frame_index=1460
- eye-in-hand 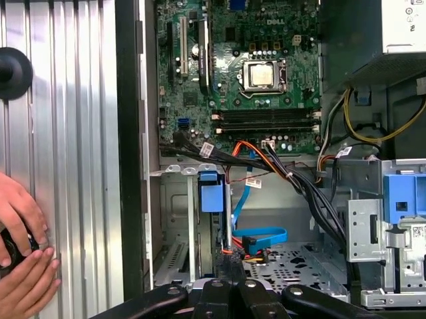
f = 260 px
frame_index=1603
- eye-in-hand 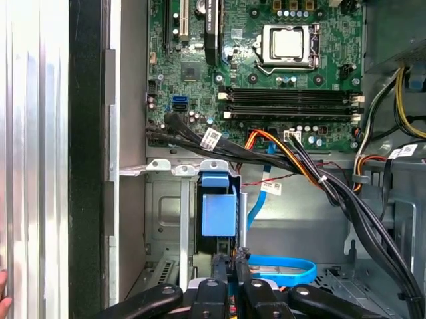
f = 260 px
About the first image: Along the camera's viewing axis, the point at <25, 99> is 0.423 m out.
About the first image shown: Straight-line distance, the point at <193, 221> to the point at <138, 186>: 0.064 m.
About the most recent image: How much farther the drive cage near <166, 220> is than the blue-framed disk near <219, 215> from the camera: 0.154 m.
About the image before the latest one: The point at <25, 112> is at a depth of 0.422 m.
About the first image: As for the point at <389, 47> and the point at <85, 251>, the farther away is the point at <85, 251>.
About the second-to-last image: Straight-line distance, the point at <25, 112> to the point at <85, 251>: 0.248 m.
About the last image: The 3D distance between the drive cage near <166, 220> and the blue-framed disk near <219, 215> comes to 0.170 m.
